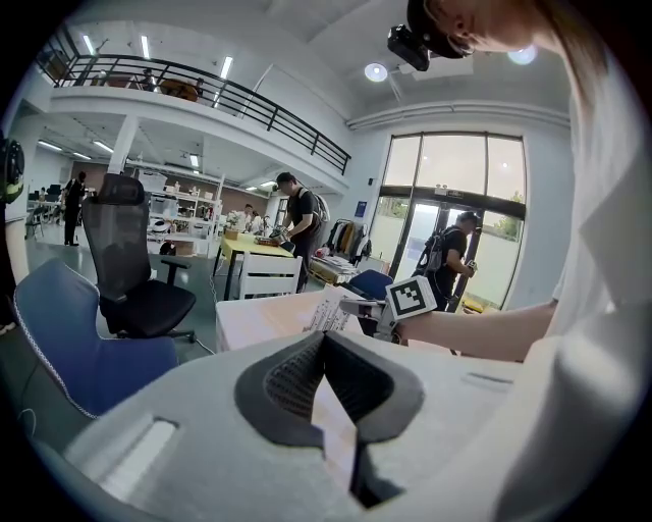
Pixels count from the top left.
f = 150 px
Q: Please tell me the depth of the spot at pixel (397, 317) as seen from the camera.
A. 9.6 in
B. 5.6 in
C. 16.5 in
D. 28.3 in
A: A
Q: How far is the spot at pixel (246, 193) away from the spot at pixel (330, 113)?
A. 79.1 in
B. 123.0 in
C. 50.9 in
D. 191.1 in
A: D
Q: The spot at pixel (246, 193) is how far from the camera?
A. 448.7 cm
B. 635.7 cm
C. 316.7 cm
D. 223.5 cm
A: B
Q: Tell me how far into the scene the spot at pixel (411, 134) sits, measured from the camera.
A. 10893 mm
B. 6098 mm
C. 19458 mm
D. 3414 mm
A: D
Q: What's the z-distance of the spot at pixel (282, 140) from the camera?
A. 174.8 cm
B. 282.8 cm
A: B
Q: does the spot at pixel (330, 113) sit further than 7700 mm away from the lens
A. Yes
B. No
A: B
